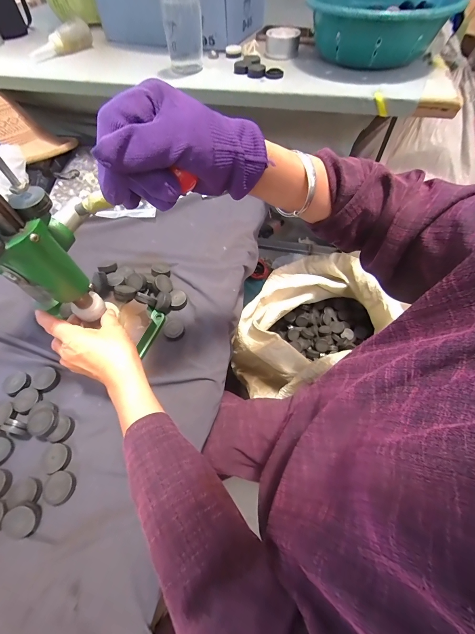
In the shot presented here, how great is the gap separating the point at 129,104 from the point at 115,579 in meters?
0.438

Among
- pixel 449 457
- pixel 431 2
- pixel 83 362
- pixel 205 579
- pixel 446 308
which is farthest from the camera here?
pixel 431 2

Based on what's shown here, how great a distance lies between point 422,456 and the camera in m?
0.172

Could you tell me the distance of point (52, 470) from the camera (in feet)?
1.101

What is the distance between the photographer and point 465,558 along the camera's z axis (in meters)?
0.140

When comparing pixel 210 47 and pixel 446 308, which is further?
pixel 210 47

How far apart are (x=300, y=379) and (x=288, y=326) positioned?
0.676 feet

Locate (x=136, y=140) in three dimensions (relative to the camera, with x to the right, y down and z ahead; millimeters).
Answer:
(-66, -114, 167)

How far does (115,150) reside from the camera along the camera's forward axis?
160mm

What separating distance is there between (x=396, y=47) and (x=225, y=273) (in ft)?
1.574

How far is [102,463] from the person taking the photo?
0.347 meters

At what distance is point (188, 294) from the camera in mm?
468

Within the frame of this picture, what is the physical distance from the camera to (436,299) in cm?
24.8

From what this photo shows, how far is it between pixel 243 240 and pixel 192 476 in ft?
1.336

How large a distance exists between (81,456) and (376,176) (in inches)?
18.66

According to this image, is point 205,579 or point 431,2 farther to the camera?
point 431,2

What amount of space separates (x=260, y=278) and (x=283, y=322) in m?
0.220

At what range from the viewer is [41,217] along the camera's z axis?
9.90 inches

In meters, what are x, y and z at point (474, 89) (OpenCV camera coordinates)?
(0.583, -0.564, 0.663)

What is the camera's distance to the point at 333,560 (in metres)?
0.192

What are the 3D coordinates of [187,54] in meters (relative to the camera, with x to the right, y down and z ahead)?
(-0.101, -0.521, 0.508)

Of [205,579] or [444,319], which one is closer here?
[205,579]

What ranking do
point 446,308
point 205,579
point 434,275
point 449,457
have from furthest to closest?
1. point 434,275
2. point 446,308
3. point 205,579
4. point 449,457
